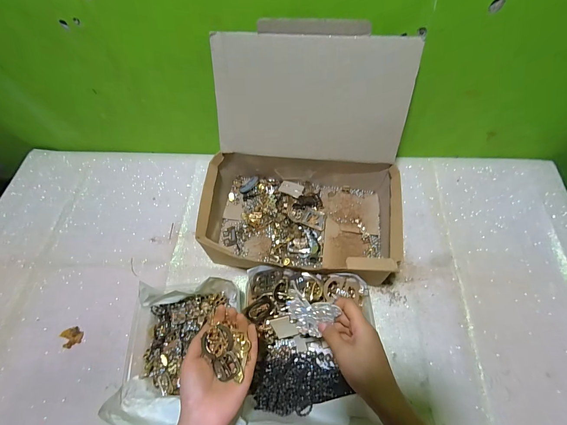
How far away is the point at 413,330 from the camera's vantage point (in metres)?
0.463

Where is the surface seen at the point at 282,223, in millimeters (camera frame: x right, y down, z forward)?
(-2, 22, 548)

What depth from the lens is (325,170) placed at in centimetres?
55.7

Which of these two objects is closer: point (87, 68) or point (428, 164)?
point (87, 68)

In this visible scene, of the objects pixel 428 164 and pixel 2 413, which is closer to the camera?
pixel 2 413

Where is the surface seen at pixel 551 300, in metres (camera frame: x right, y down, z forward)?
(0.445, 0.146, 0.467)

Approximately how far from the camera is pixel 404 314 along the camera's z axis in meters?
0.477

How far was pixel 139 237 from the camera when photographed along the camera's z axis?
57.0 centimetres

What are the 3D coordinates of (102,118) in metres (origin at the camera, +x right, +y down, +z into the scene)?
(-0.380, -0.198, 0.590)

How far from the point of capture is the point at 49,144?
0.650 m

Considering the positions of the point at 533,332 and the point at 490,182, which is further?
the point at 490,182

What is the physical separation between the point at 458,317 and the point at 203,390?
413 mm

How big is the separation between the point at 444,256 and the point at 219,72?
1.672ft

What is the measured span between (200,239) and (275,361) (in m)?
0.223

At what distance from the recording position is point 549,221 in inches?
20.63

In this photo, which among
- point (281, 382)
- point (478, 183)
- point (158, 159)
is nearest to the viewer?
point (281, 382)

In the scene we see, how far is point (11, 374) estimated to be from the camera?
457 mm

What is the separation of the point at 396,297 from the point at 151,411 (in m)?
0.405

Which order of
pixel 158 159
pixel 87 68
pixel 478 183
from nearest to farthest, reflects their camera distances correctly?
1. pixel 87 68
2. pixel 478 183
3. pixel 158 159

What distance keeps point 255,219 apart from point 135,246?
0.805 ft

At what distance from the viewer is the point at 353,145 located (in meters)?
0.501

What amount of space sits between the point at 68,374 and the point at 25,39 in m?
0.554

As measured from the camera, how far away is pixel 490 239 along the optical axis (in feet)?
1.716
